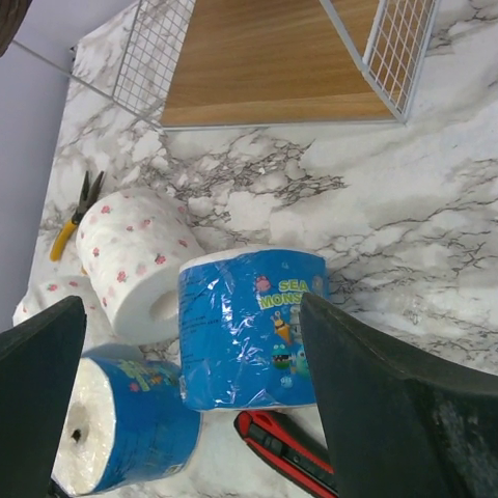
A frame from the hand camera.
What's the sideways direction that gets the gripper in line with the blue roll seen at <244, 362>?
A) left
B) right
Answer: B
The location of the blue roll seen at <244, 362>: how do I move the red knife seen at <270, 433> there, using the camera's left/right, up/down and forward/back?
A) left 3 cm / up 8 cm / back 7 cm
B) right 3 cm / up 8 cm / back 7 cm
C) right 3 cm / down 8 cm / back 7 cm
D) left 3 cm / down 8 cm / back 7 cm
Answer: A
